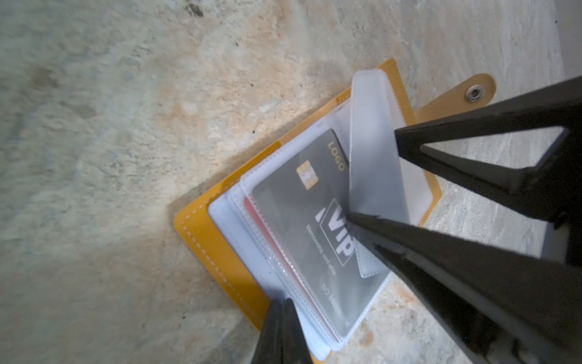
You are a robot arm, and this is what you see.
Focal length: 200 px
Query: If I'm looking through this camera, how far away is the point at (340, 149) in centimetres?
Result: Depth: 10.6 cm.
Query: Estimate depth: the card holder located at (213, 246). Give it in centimetres.
Result: Somewhere near 8.3 cm.
Query: how far is it the dark grey card located at (302, 220) to the red card located at (259, 220)
Give it in centimetres.
Result: That's roughly 2.0 cm.
Query: Give an estimate of the distance between the point at (276, 112) and the card holder located at (213, 246). Give it in centimetres.
Result: My estimate is 6.8 cm.
Query: What depth does the camera see the point at (477, 59) at in centimetres?
Result: The depth is 20.8 cm.
Query: Taking depth into account, what's the distance between the point at (333, 99) and the point at (147, 72) in centimetres?
Result: They're about 9.3 cm apart.
Query: Of the point at (147, 72) and the point at (276, 112), which lies nearer to the camera?
Result: The point at (147, 72), I think.
